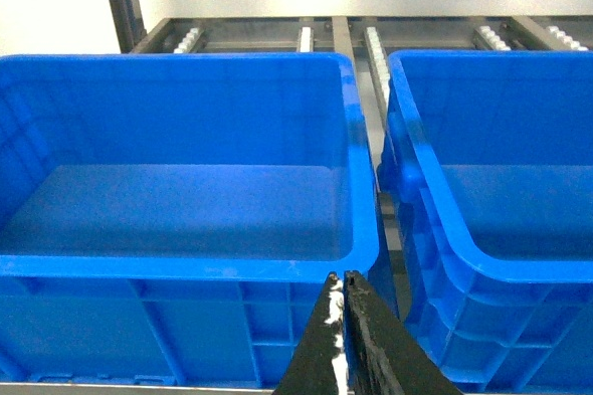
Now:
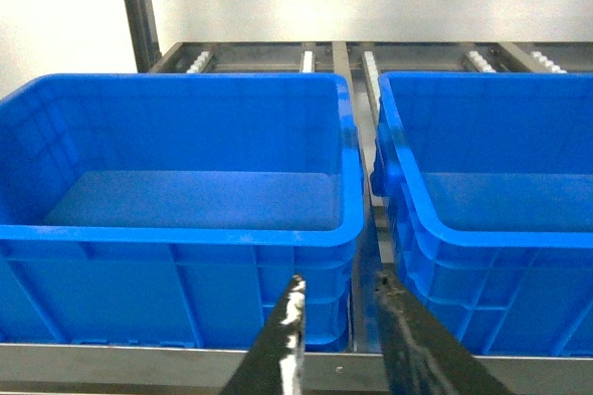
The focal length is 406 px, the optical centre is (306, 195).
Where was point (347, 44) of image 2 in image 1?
[348, 19]
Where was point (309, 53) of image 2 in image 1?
[307, 30]
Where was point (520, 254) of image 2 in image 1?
[577, 288]
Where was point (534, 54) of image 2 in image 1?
[550, 29]
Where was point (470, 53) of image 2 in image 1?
[481, 29]
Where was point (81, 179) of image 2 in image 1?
[53, 174]
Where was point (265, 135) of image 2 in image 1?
[258, 124]
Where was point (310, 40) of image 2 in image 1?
[307, 15]
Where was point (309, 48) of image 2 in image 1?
[306, 24]
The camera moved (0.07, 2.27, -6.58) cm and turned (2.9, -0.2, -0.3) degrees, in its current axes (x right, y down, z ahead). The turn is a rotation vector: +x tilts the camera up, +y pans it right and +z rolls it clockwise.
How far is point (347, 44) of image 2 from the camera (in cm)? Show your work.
In image 1: (348, 19)
Lens distortion: small
With the camera's turn undone = (348, 19) rotated by (-2.9, 0.2, 0.3) degrees = (349, 43)
Disparity in x = 349 − 347 = 2 px, too small to triangulate
Depth ≈ 115.0 cm
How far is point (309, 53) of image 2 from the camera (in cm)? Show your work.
In image 1: (307, 30)
Lens distortion: small
With the camera's turn undone = (307, 30) rotated by (-2.9, 0.2, 0.3) degrees = (309, 53)
Disparity in x = 309 − 309 = 0 px, too small to triangulate
Depth ≈ 111.8 cm
